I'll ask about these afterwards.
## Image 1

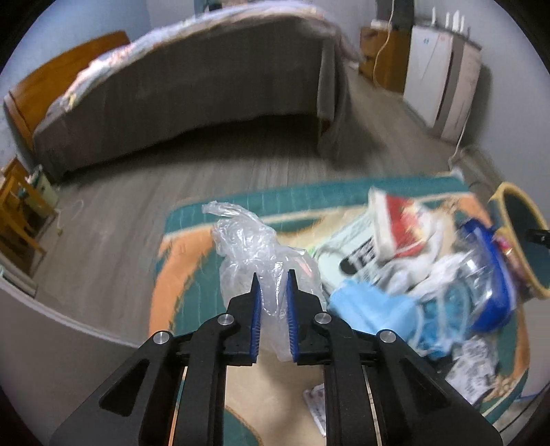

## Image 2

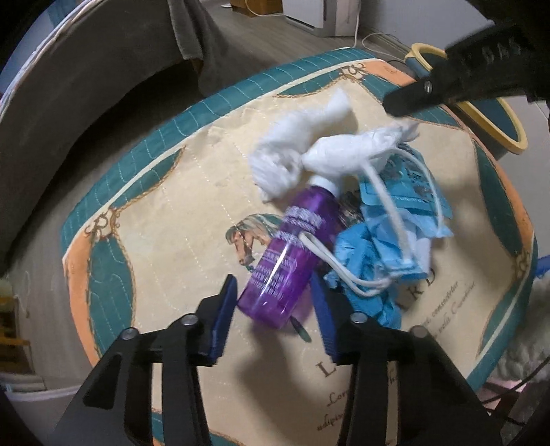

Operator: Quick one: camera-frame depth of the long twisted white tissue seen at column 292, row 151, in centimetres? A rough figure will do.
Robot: 13 cm
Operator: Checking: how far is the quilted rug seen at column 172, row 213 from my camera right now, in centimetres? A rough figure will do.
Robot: 16 cm
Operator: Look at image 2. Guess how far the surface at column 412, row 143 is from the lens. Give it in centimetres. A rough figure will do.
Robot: 16 cm
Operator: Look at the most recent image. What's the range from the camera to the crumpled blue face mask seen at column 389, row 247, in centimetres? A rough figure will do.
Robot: 9 cm
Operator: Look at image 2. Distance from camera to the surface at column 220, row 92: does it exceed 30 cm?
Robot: no
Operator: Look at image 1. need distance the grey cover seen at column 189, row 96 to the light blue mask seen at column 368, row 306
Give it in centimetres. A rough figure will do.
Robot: 77 cm
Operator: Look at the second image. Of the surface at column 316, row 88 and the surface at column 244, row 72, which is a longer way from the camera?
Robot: the surface at column 244, row 72
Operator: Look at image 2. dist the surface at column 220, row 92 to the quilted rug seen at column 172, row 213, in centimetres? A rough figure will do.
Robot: 14 cm
